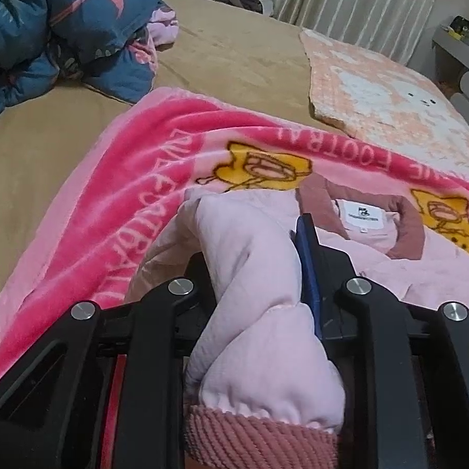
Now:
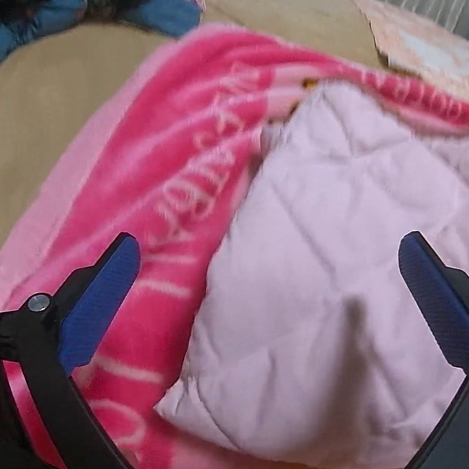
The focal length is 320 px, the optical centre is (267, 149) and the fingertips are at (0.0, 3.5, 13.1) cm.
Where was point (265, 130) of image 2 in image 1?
[188, 189]
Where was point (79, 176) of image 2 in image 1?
[62, 222]
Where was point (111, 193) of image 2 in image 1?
[84, 235]
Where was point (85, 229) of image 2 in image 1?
[68, 259]
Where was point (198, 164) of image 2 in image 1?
[141, 216]
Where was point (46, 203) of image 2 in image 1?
[41, 241]
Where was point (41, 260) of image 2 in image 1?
[41, 279]
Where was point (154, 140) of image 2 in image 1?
[111, 197]
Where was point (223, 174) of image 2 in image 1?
[157, 223]
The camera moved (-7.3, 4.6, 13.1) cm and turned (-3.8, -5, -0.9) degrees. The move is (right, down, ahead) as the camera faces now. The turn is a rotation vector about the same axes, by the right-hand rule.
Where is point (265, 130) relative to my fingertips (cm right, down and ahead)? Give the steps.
Same point in image 1: (188, 189)
Lens distortion: small
With the camera's turn undone = (188, 189) rotated by (3.8, 5, 0.9) degrees = (217, 166)
Disparity in x = 217 - 265 = -48 px
Pixels from centre = 217 - 267 = -50 px
Depth = (focal length * move right - pixels from centre * move ahead) / disparity = (320 * (-7.3) - (-50) * 13.1) / (-48) = (-2336 - (-655)) / (-48) = -1681 / (-48) = 35.0 cm
Right of the camera = (x - centre x) * depth / focal length = (265 - 267) * 35.0 / 320 = -0.2 cm
Down from the camera = (y - centre y) * depth / focal length = (130 - 149) * 35.0 / 320 = -2.1 cm
From the fingertips = (right, down, depth) - fingertips = (-0.2, -2.1, 35.0) - (0.0, 3.5, 13.1) = (-0.2, -5.6, 21.9) cm
Between the fingers? no
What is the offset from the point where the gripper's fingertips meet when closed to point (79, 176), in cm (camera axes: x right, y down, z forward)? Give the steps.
Same point in image 1: (62, 222)
Lens distortion: too large to triangulate
Estimated depth ≈ 26.2 cm
Right of the camera ≈ -17.6 cm
Down from the camera ≈ 2.5 cm
From the fingertips = (right, down, depth) - fingertips = (-17.6, 2.5, 26.2) - (0.0, 3.5, 13.1) = (-17.6, -1.0, 13.1) cm
Between the fingers? no
